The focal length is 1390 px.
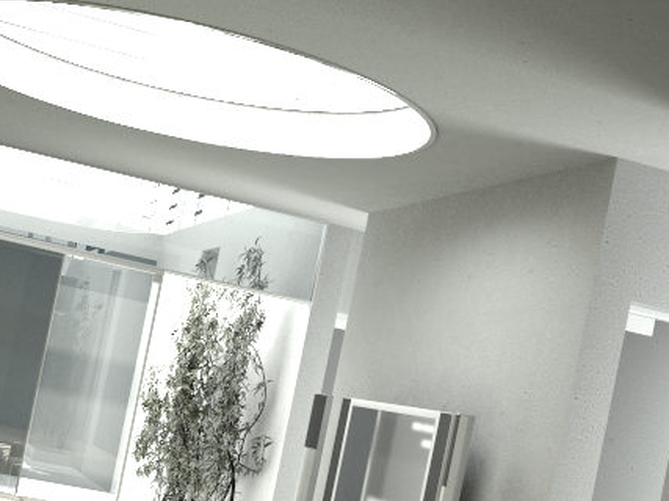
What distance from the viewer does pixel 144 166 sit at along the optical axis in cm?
910

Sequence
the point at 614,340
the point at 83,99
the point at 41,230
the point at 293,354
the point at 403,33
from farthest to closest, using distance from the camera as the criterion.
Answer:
1. the point at 293,354
2. the point at 41,230
3. the point at 83,99
4. the point at 614,340
5. the point at 403,33

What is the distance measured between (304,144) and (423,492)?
203 cm

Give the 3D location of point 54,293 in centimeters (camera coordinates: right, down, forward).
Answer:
(-190, 29, 931)

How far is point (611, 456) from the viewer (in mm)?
6370

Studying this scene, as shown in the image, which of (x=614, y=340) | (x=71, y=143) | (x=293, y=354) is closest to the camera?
(x=614, y=340)

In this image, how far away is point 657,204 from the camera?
20.7ft

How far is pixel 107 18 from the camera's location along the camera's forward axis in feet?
21.8

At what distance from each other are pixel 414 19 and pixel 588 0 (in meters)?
0.71

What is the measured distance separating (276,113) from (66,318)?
2.51 m

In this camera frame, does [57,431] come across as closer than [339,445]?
No

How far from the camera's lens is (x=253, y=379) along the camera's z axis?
1094 cm

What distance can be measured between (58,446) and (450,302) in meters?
3.17

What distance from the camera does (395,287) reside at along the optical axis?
8.45 m

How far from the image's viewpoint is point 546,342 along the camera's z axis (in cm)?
646

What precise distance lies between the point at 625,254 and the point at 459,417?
1.03 metres

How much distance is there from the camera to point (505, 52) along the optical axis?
196 inches

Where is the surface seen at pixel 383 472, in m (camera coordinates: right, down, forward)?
(0.26, 1.18, 7.34)

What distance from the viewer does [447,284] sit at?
7.71 metres

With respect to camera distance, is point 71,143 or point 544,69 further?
point 71,143

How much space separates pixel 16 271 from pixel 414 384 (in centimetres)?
301

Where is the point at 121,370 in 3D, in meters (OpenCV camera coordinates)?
(-1.46, 0.82, 9.43)

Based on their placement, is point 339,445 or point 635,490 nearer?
point 635,490
